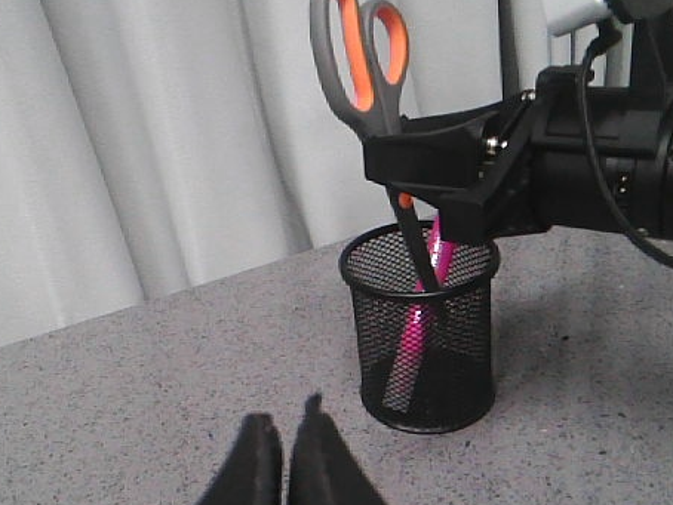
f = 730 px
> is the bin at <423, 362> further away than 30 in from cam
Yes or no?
no
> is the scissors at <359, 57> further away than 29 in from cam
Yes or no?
no
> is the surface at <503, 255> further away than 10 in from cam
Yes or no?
yes
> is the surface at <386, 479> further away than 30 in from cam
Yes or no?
no
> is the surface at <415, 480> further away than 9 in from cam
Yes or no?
yes
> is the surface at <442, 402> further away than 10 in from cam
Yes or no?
yes
